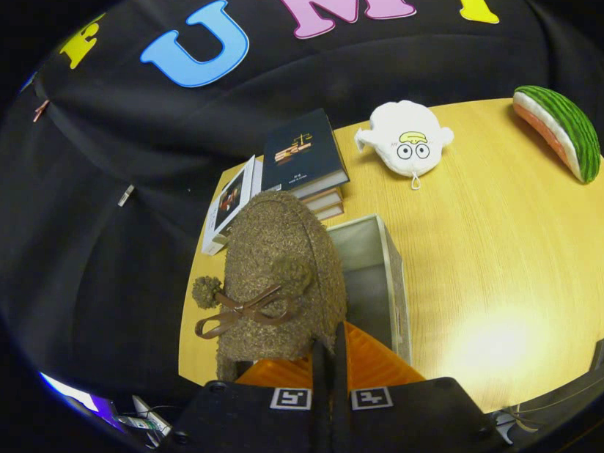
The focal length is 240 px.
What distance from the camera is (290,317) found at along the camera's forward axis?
0.377 feet

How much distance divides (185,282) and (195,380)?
2.072 feet

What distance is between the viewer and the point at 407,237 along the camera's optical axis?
0.40 m

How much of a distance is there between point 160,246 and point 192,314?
550 mm

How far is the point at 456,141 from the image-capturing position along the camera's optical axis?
454 mm

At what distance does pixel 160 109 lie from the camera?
657 millimetres

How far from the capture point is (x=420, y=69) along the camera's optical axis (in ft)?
1.69

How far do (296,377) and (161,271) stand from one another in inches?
43.09

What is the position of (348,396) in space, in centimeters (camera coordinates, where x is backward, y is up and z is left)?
(-6.4, -7.0, -1.4)

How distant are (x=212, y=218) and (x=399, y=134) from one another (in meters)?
0.55

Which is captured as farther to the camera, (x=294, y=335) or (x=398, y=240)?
(x=398, y=240)

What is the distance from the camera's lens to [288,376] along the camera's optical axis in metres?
0.09

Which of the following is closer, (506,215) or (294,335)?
(294,335)

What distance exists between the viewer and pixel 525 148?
336 millimetres

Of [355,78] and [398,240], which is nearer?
[398,240]

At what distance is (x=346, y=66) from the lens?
1.809 feet

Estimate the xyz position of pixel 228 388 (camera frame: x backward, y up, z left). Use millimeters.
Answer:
(-65, -67, 30)

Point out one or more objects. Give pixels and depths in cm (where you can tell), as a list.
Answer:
- soft white plush toy [404,141]: 39.8 cm
- open storage box [380,278]
- watermelon-slice cushion [561,131]
- table [517,264]: 26.2 cm
